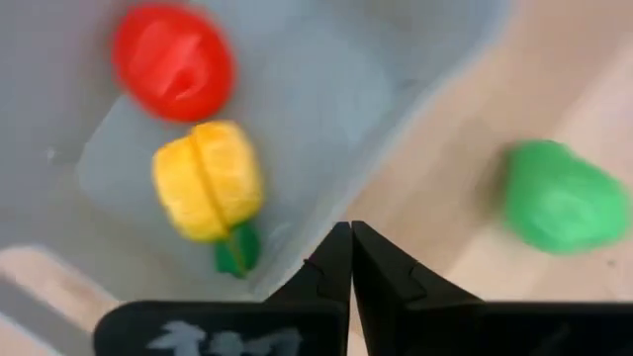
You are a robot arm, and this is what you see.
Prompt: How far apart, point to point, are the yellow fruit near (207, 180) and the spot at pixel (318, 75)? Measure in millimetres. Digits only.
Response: 92

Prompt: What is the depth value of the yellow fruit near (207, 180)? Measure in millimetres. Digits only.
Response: 161

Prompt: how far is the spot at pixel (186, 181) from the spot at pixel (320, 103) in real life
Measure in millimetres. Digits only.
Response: 91

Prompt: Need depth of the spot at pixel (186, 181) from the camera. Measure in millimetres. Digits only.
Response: 161

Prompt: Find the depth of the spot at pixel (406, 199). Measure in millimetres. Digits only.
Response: 204

